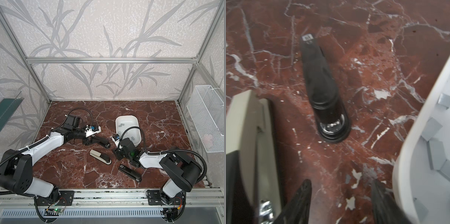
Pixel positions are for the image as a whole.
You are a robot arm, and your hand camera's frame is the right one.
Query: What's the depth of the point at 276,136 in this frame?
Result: It's 6.5 inches away.
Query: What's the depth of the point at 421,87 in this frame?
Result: It's 6.5 inches away.
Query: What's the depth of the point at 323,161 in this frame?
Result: It's 5.7 inches away.
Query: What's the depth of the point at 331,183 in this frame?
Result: It's 5.2 inches away.
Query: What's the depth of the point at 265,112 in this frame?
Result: It's 6.8 inches away.
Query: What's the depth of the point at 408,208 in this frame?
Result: It's 2.4 inches away.
